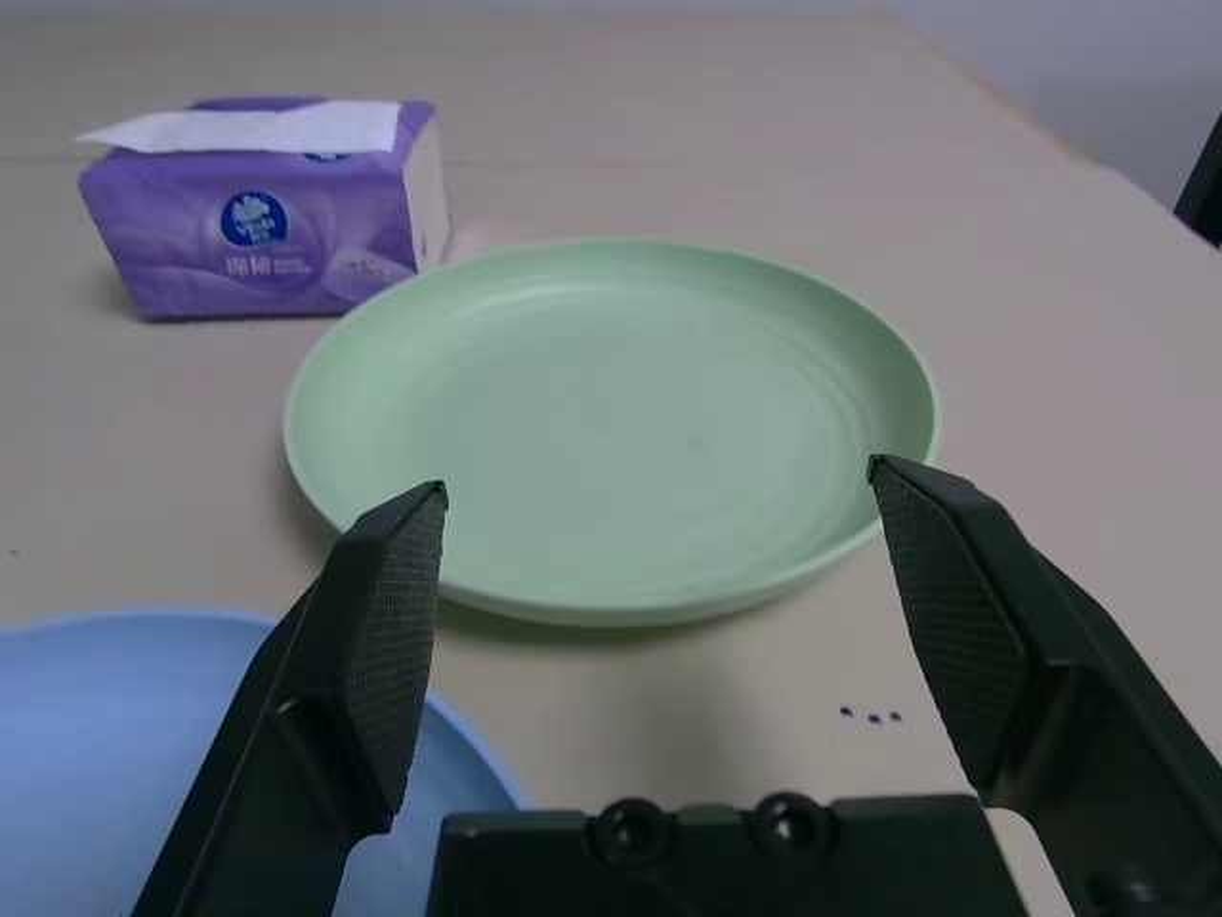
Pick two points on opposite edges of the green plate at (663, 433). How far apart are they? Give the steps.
Physical span ≈ 19.5 cm
Edges: (285, 433), (938, 433)
Span in the image = 938 − 285 = 653 px
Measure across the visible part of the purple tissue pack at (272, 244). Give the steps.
Physical span ≈ 6.9 cm
Edges: (258, 152), (283, 316)
Span in the image = √((283 − 258)² + (316 − 152)²) = 166 px
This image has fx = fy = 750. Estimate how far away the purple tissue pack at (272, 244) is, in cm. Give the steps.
Distance = focal length × physical span ÷ span in the image = 750 × 6.9 ÷ 166 = 31.2 cm
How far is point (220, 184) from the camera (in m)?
0.28
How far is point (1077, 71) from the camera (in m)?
0.89
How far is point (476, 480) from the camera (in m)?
0.24
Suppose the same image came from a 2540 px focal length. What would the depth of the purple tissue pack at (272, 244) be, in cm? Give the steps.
Distance = focal length × physical span ÷ span in the image = 2540 × 6.9 ÷ 166 = 105.6 cm
